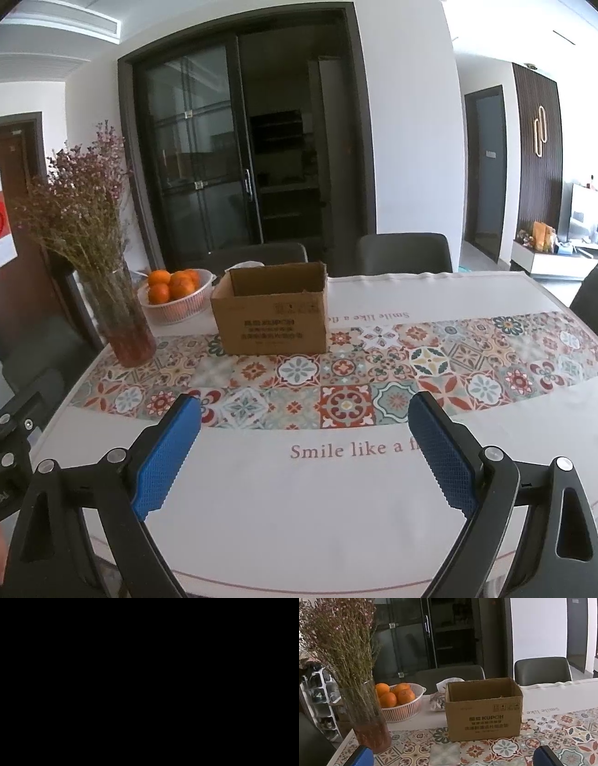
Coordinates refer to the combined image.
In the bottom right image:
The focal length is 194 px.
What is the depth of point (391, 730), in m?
0.722
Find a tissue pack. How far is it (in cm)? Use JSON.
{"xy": [438, 700], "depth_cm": 80.7}
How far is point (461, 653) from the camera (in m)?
2.038
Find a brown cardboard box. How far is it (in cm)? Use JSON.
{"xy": [483, 711], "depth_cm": 56.4}
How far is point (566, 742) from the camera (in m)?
0.532
